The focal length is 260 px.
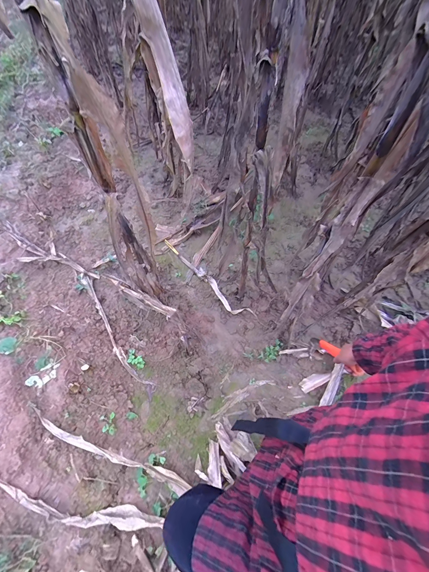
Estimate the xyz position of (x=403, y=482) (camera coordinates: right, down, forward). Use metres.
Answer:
(0.116, 0.120, 0.158)

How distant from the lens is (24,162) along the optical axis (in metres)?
1.99

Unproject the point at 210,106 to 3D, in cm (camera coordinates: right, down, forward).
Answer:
(-3.5, -158.5, 227.7)

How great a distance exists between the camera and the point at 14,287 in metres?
1.44

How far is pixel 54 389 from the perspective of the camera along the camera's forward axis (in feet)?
3.80

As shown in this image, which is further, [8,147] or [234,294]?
[8,147]

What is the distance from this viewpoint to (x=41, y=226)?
164.3 cm

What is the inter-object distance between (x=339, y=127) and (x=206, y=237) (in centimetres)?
151.7

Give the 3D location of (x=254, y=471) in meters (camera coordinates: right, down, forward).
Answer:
(0.082, 0.379, 0.527)

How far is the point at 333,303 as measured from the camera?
1.46 metres

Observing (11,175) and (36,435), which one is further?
(11,175)

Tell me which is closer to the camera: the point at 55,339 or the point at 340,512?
the point at 340,512

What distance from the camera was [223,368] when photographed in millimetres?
1251

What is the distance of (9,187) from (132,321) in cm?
147.4

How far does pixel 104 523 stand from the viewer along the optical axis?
93.4 cm

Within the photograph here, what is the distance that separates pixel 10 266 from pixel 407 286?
2.36 meters

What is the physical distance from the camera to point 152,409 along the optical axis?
1.15 metres

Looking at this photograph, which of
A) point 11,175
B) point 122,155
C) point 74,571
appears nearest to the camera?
point 122,155

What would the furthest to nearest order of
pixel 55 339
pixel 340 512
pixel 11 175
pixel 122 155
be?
1. pixel 11 175
2. pixel 55 339
3. pixel 122 155
4. pixel 340 512

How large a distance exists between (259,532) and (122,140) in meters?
0.84

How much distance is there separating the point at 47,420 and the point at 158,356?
0.51 metres

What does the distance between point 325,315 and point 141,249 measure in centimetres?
96.0

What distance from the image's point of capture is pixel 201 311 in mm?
1392
